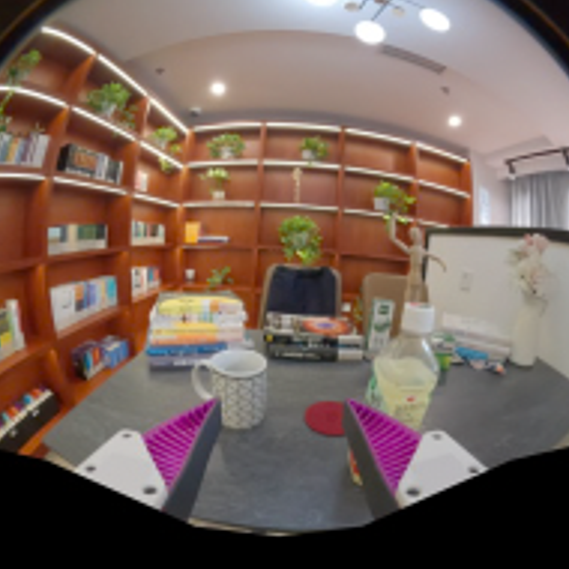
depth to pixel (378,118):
2.3 metres
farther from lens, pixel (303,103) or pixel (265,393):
pixel (303,103)
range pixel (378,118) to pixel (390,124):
0.2 metres
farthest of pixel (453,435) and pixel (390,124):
pixel (390,124)
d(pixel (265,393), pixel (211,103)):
2.8 metres
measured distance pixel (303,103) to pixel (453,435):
2.8 metres
